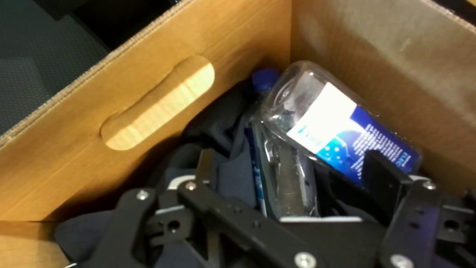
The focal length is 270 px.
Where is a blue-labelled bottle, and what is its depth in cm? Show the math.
Position in the image: (314, 114)
Edges: (320, 163), (363, 102)
Size in pixels = √((363 - 320)² + (163 - 102)²) = 75 px
Real size ≈ 5.7 cm
Depth = focal length · real size / size in pixels = 270 · 5.7 / 75 = 20.5 cm
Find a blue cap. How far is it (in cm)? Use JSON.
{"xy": [265, 77], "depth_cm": 28.4}
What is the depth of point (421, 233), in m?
0.082
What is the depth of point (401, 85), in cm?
21.4
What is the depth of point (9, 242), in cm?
20.4
